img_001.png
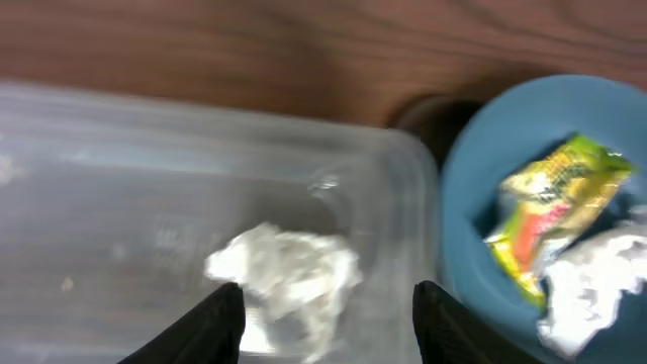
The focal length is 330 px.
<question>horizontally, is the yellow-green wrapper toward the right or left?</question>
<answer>right</answer>
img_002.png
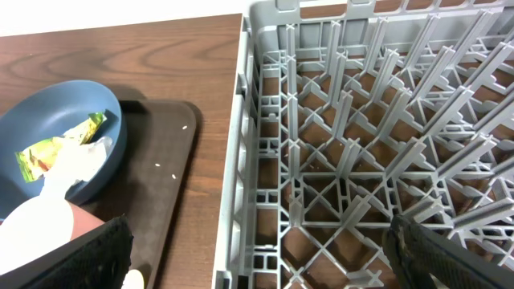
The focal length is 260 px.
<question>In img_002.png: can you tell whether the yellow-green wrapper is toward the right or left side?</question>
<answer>left</answer>
